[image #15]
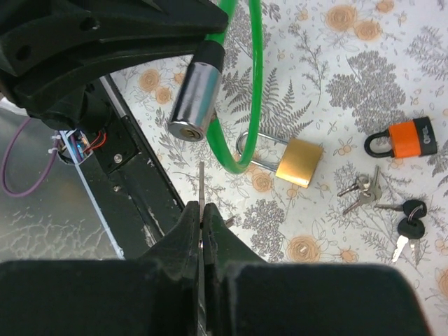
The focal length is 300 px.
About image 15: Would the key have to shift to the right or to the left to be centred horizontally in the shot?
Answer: Left.
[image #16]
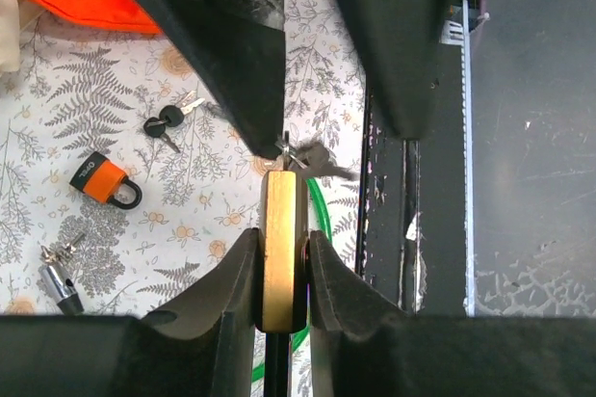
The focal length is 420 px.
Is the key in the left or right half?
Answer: Left.
